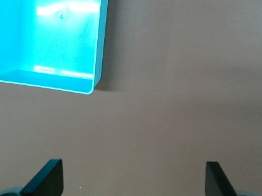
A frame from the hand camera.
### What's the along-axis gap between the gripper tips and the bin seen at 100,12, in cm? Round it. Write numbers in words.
thirty-seven centimetres

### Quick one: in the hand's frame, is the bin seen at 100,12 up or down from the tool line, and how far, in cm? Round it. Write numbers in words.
up eighteen centimetres

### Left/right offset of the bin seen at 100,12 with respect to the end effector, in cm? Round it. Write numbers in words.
left ten centimetres

